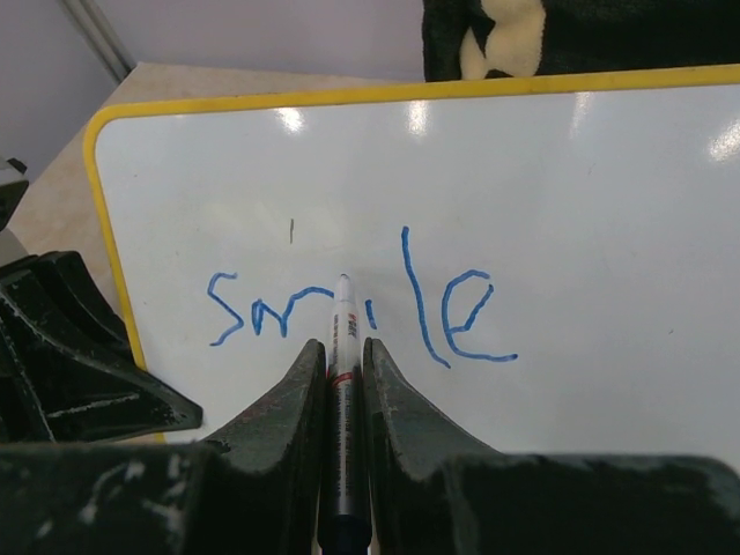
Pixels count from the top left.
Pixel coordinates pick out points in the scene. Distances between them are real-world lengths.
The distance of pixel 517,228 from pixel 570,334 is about 4.9 cm.
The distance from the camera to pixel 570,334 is 20.1 cm.
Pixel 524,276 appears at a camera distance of 19.7 cm.
